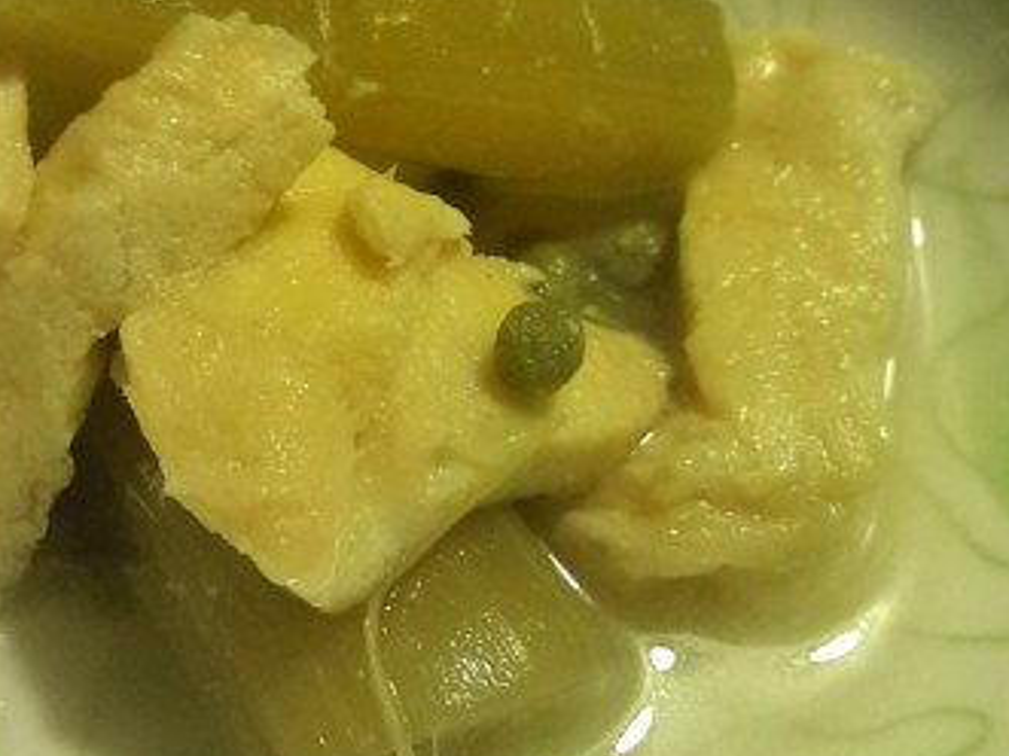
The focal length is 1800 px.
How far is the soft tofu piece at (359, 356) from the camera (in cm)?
15.5
